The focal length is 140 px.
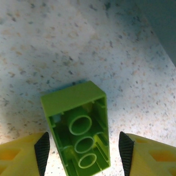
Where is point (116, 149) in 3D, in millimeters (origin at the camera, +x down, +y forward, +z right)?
(61, 140, 28)

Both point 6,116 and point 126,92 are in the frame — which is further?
point 126,92

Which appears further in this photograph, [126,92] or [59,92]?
[126,92]

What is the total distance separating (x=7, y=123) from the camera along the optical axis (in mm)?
81

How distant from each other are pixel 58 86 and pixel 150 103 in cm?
8.9

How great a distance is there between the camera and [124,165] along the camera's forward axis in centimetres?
8.3

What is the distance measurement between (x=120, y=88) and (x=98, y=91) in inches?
1.40

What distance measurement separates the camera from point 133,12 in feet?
0.281

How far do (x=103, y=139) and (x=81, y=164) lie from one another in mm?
22

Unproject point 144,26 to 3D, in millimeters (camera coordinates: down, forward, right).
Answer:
(-40, 93, 36)

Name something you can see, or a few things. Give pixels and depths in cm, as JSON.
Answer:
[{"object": "lime green lego", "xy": [77, 128], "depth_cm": 8.1}]

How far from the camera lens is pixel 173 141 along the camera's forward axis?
18.8cm

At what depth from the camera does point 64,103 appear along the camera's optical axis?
2.82 inches

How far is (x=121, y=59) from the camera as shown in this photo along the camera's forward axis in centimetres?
9.7

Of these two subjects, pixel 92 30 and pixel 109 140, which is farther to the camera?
pixel 109 140

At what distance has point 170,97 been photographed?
142mm

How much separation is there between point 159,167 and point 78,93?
0.048 m

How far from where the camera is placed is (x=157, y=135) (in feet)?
0.537
